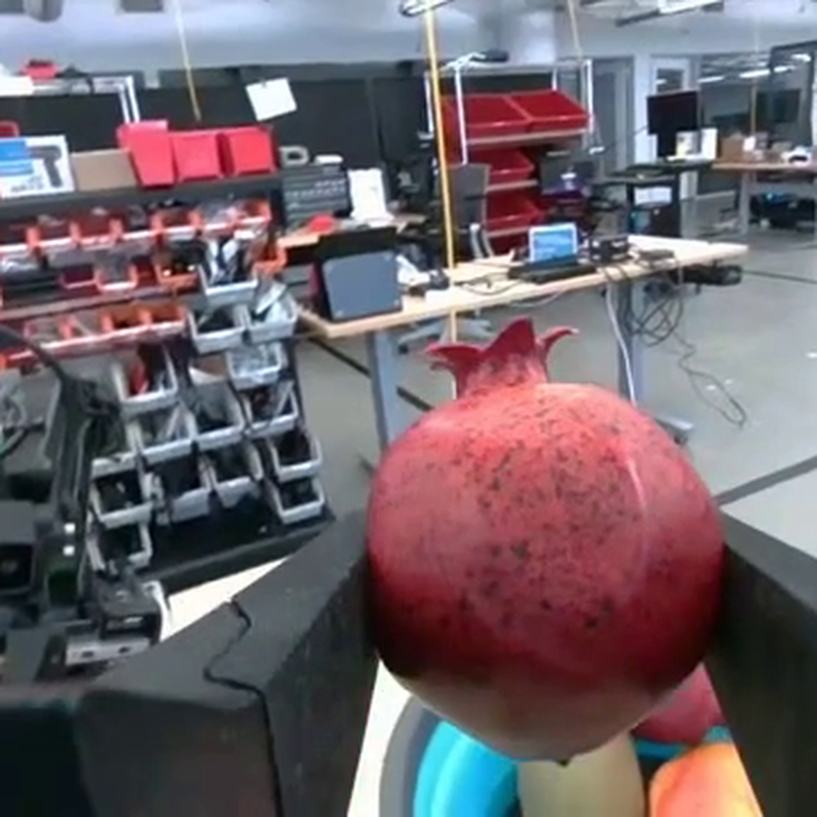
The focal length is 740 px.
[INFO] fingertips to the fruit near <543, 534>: 2.6 cm
